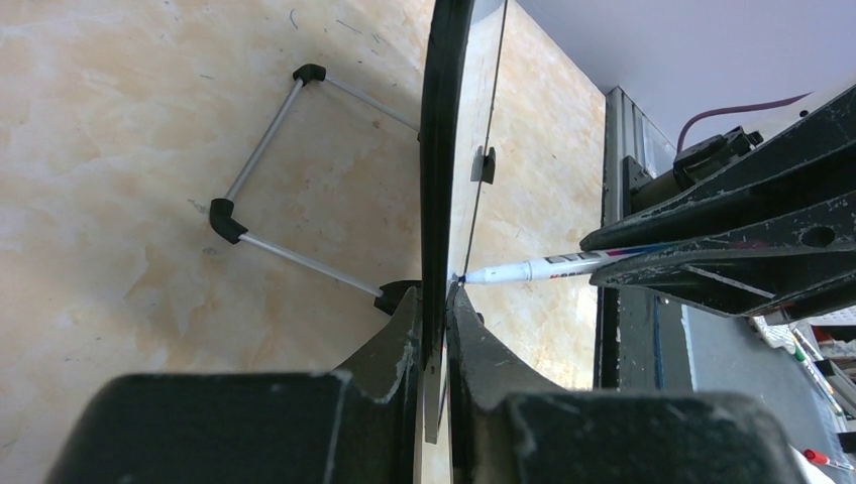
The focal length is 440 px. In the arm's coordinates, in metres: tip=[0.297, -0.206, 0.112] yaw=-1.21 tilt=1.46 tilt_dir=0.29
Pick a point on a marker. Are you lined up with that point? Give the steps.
Marker: pixel (571, 264)
Spot straight below the gripper: (325, 373)
Gap right in the image: about 0.065 m
Gap up in the image: about 0.030 m
Image right, in the arm's axes = (cos(yaw), sin(yaw)) = (cos(-1.21), sin(-1.21)) = (0.353, -0.936)
Image up, in the arm's axes = (-sin(yaw), cos(yaw)) = (0.936, 0.353)
Move = gap right * image right + gap up * image up = 0.065 * (0.353, -0.936) + 0.030 * (0.936, 0.353) = (0.051, -0.050) m
New position = tip + move = (0.297, -0.206) + (0.051, -0.050) = (0.348, -0.256) m
Distance to move = sqrt(0.051^2 + (-0.050)^2) = 0.071 m
Lined up (within 0.02 m)? 0.071 >= 0.02, so no
